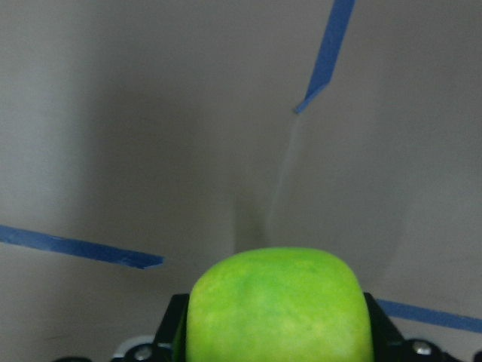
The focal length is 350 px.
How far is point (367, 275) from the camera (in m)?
0.20
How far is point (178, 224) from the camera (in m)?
0.19
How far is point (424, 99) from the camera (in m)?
0.18
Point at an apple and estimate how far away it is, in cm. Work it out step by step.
Position in the image: (269, 305)
Opposite edges: (189, 304), (365, 304)
Apparent size = 365 - 189 = 176 px
True size ~ 7.0 cm
Distance = focal length * true size / apparent size = 350 * 7.0 / 176 = 13.9 cm
